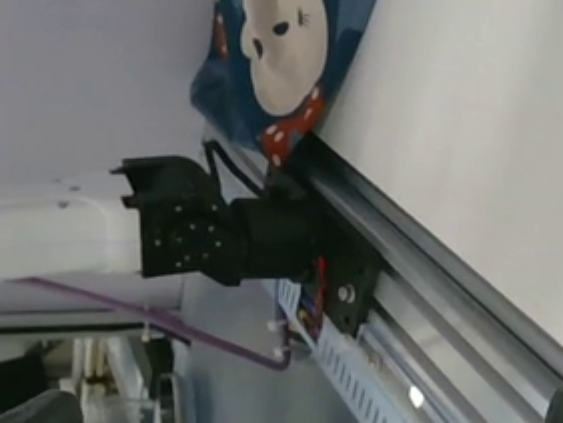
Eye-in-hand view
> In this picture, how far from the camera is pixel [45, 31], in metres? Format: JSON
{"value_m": 0.790}
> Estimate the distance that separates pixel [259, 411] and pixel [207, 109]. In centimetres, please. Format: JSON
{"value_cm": 30.2}
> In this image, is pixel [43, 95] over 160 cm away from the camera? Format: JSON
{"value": false}
